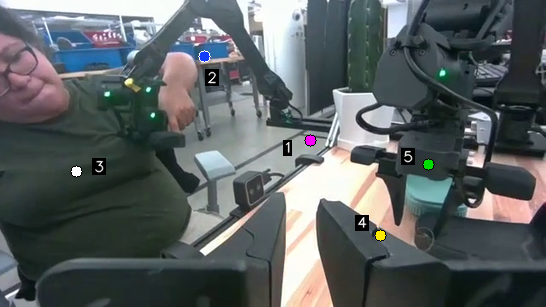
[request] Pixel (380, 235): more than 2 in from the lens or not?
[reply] Yes
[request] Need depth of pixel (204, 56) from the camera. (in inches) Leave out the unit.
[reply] 129.2
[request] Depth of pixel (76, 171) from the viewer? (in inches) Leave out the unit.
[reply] 19.8
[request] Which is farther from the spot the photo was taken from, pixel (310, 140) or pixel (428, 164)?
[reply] pixel (310, 140)
